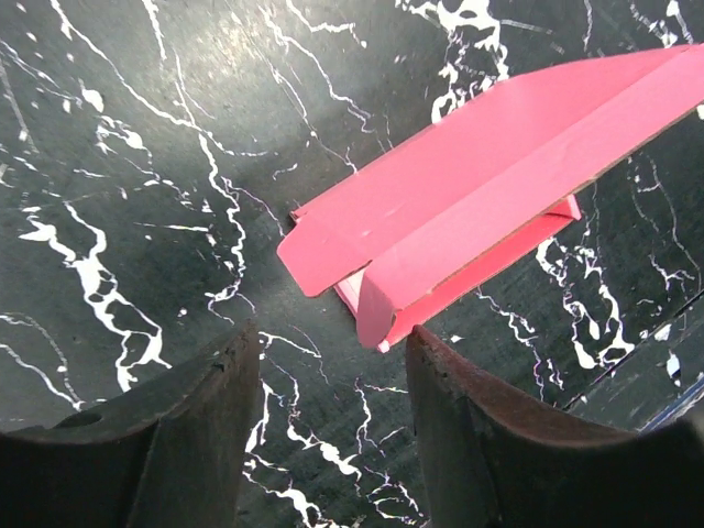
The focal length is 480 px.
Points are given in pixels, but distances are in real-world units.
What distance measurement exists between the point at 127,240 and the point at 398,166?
126 mm

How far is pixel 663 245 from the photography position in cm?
30.7

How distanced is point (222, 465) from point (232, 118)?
0.534 ft

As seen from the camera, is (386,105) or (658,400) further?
(658,400)

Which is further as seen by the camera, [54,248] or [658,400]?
[658,400]

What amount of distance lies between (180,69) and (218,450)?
17.1cm

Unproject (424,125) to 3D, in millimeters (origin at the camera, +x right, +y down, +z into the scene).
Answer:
(36, -69, 241)

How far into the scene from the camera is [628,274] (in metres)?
0.30

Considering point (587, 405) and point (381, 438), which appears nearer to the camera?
point (381, 438)

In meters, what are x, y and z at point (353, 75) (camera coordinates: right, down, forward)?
(0.001, -0.089, 0.225)

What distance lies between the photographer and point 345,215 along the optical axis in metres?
0.18

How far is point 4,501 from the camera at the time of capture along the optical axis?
1.48 inches

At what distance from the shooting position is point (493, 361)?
290mm

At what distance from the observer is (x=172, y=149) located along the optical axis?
209mm

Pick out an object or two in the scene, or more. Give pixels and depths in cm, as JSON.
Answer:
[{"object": "paper box", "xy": [474, 209], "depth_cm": 13.4}]

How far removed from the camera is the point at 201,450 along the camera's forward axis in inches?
3.14

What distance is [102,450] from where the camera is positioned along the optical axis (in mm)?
46

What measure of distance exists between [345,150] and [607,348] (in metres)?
0.22
